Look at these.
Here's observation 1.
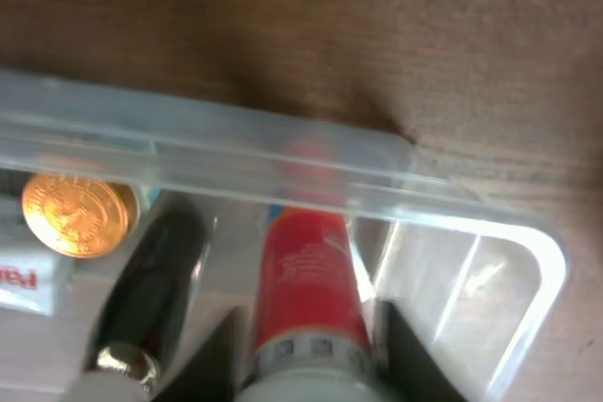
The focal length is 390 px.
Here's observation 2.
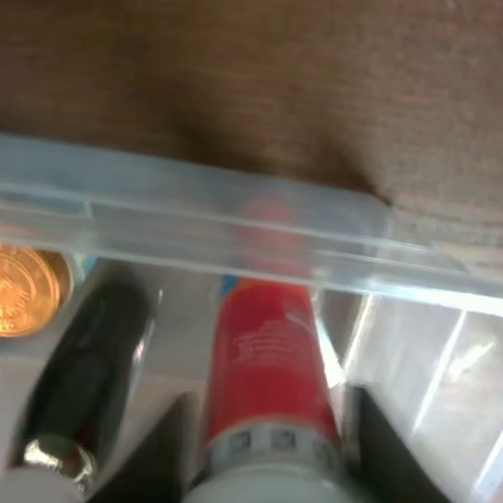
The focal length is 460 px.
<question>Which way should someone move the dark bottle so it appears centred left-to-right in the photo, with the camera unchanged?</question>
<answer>Right</answer>
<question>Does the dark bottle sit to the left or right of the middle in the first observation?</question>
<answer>Left</answer>
